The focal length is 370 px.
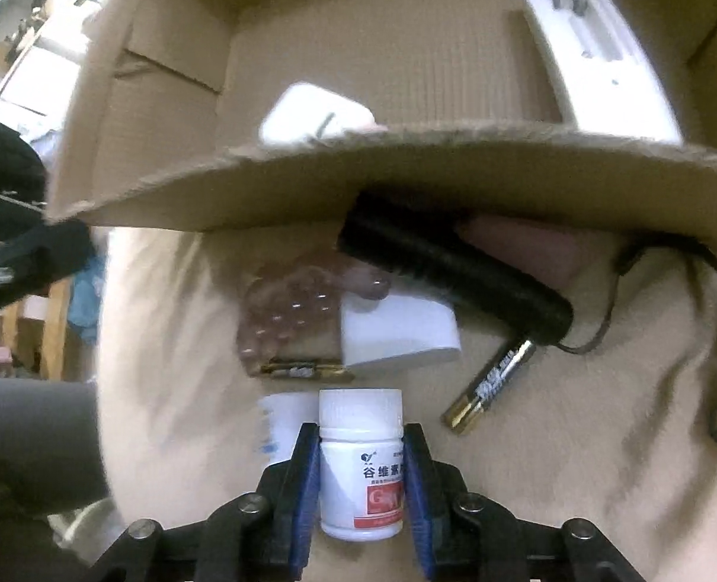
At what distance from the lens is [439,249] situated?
11.4 cm

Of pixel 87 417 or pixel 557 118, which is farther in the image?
pixel 87 417

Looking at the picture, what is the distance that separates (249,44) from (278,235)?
0.488 ft

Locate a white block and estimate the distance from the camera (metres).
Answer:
[398,335], 0.121 metres

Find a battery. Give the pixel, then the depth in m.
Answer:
(490, 386), 0.124 m

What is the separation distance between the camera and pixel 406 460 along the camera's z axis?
9.9 centimetres

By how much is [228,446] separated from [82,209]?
13.3cm

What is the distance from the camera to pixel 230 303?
0.606 ft

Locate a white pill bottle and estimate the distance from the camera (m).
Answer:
(359, 465), 0.097 m

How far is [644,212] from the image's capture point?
7.7 cm

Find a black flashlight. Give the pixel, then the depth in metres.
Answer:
(454, 273), 0.115 metres

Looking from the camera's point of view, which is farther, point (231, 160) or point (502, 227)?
point (502, 227)

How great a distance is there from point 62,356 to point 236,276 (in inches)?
52.06

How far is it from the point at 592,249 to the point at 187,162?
209mm

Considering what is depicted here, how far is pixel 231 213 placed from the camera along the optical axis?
14.1cm

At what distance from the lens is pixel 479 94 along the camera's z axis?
0.145 m

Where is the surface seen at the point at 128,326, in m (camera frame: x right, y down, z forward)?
(-0.167, 0.020, 0.227)

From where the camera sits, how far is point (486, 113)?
5.64 inches

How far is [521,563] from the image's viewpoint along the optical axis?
0.048 metres

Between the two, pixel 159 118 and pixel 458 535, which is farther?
pixel 159 118

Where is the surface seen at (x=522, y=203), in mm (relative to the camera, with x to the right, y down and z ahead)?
(49, -28, 100)
